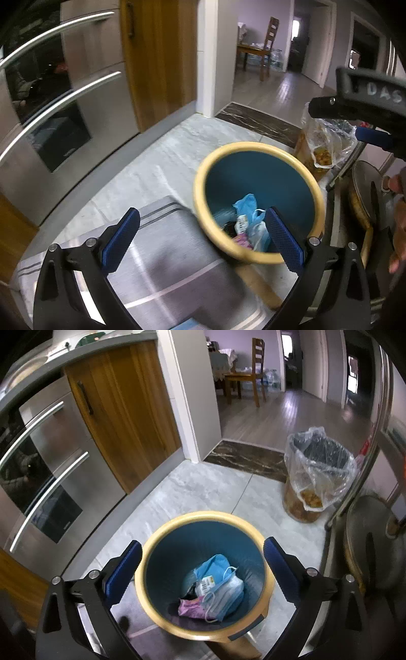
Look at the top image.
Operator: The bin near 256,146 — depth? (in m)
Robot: 0.332 meters.
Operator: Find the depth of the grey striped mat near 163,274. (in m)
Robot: 0.187 meters.
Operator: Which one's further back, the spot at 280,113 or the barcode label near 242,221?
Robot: The spot at 280,113.
